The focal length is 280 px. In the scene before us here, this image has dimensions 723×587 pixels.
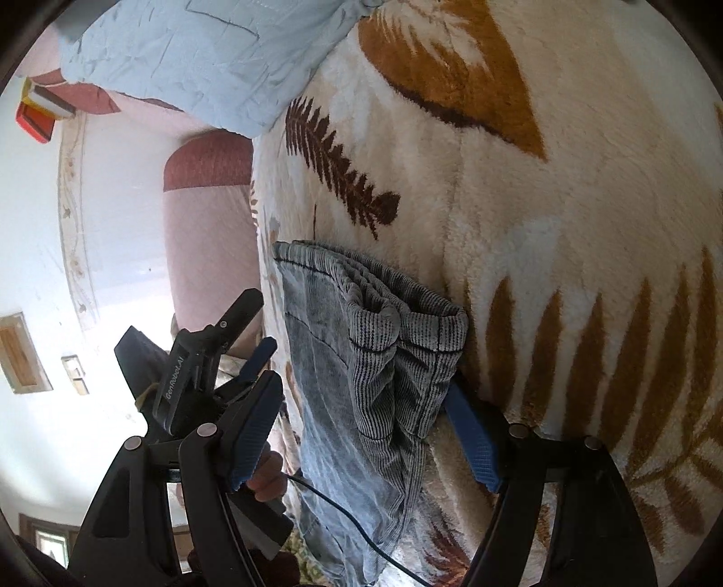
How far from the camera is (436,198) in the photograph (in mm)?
107

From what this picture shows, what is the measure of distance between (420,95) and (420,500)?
8.77 inches

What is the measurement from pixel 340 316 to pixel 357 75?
160 millimetres

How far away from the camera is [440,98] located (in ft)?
0.300

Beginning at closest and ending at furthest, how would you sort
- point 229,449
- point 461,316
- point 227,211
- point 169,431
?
point 229,449, point 461,316, point 169,431, point 227,211

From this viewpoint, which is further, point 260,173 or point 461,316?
point 260,173

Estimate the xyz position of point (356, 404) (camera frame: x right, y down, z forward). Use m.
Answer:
(-0.002, 0.050, 0.129)

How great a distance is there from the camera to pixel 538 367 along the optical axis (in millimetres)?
76

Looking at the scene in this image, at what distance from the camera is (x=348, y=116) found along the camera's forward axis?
0.155m

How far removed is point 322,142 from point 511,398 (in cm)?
20.8

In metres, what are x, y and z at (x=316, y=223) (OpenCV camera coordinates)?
(-0.035, -0.063, 0.218)

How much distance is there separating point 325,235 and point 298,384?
143mm

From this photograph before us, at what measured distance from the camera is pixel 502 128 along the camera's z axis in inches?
2.85

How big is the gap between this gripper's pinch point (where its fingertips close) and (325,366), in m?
0.080

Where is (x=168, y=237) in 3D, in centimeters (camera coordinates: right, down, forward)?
(-39.8, -13.4, 46.9)

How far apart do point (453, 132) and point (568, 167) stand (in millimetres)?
51

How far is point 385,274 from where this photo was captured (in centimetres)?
13.9

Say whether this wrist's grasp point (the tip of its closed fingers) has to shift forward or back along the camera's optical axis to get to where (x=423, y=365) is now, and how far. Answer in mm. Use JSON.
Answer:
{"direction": "back", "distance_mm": 23}

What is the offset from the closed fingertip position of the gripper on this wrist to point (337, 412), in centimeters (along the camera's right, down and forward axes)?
(-1.8, 5.0, 7.6)

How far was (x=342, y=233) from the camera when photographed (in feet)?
0.603

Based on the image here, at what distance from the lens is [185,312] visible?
513mm

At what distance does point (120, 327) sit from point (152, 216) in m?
0.363

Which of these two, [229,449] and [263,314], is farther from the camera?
[263,314]

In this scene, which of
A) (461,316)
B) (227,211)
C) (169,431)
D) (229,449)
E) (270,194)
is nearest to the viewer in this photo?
(229,449)

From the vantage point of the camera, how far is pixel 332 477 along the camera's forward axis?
249mm

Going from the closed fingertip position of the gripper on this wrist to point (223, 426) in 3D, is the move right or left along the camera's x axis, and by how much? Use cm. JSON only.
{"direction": "left", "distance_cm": 4.6}

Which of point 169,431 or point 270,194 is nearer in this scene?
point 169,431
